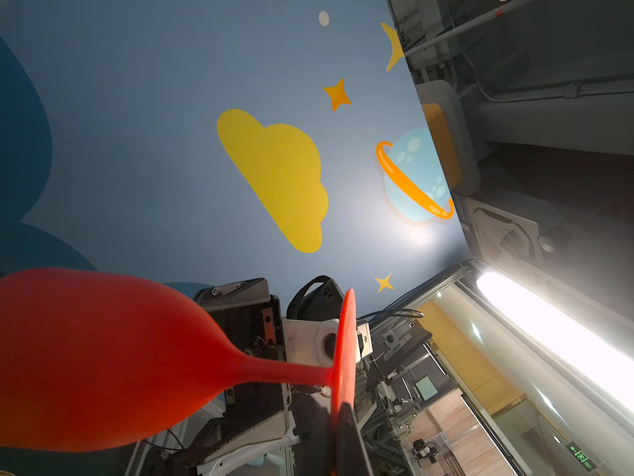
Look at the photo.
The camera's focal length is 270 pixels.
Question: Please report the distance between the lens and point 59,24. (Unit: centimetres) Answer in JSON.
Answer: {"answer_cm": 50.6}

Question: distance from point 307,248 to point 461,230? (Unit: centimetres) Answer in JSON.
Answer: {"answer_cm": 48.0}

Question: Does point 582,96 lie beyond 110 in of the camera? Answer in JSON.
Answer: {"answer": false}

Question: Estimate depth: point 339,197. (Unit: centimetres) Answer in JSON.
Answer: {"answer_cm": 69.6}

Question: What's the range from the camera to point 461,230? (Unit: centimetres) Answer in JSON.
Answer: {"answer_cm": 80.5}

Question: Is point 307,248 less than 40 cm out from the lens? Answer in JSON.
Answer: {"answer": false}

